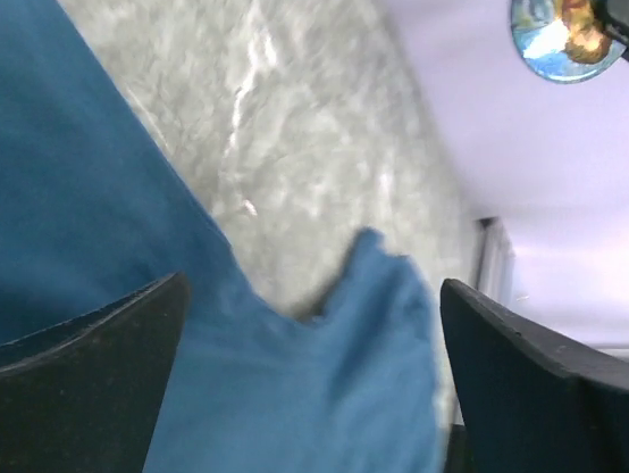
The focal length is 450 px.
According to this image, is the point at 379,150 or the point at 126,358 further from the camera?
the point at 379,150

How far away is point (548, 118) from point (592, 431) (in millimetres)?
457

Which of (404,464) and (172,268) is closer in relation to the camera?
(172,268)

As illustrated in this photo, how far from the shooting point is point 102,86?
16.2cm

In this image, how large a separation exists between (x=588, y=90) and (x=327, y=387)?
0.378 meters

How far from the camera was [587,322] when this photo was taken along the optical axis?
2.121 ft

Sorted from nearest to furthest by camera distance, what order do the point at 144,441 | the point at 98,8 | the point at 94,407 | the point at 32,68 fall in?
the point at 94,407
the point at 144,441
the point at 32,68
the point at 98,8

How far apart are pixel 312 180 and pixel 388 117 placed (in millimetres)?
127

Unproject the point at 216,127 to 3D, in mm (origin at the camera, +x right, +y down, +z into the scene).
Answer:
(-45, -50, 207)

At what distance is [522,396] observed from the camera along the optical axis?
8.6 centimetres

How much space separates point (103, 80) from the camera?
6.40 inches

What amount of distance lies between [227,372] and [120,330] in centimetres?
9.2

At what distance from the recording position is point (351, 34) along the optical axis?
322 millimetres

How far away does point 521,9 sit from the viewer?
0.133 m

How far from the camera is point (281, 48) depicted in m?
0.253

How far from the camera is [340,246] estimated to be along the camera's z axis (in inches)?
10.92

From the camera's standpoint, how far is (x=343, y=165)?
292 mm

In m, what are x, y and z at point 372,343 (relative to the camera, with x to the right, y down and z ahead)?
(0.035, 0.064, 0.264)

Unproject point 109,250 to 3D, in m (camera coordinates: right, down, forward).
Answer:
(-0.072, 0.005, 0.157)

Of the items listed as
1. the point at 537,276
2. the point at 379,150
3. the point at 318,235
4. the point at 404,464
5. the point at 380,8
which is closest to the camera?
the point at 318,235

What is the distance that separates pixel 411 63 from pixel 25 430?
41.1 centimetres

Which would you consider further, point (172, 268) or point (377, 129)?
point (377, 129)

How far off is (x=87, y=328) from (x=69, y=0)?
0.412ft
